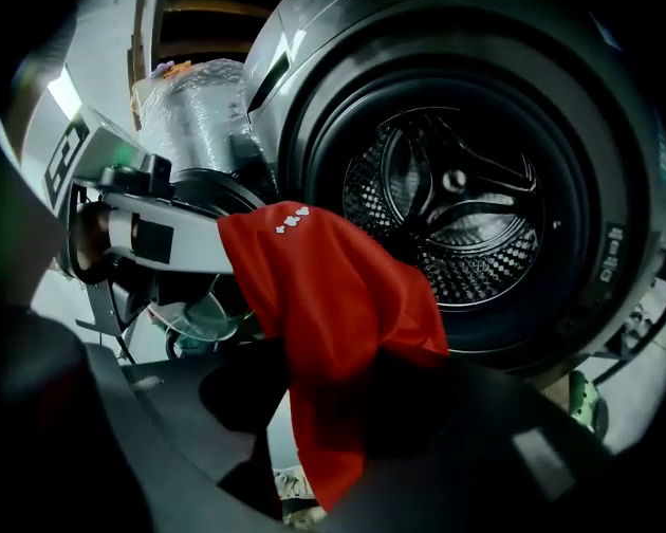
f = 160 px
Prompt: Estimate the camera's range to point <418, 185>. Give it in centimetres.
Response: 47.0cm

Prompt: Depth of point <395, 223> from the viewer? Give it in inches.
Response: 23.9in

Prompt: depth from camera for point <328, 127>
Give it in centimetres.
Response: 14.1cm

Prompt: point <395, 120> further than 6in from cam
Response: Yes

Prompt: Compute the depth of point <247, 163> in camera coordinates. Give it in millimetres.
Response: 337mm

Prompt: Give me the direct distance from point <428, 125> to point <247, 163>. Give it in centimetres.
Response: 52.4cm

